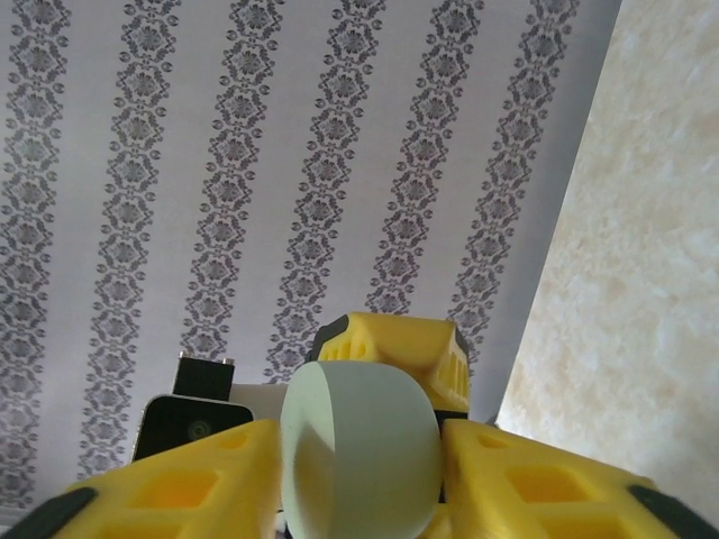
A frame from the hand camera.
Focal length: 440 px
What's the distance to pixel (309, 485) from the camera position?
Its depth is about 8.8 cm.
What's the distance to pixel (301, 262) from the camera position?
Its depth is about 67.5 cm.
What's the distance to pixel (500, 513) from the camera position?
Its depth is about 5.9 cm.
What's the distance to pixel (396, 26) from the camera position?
Its depth is about 61.6 cm.
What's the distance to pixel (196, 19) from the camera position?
Its depth is about 59.4 cm.
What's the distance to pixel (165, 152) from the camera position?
Its depth is about 62.6 cm.
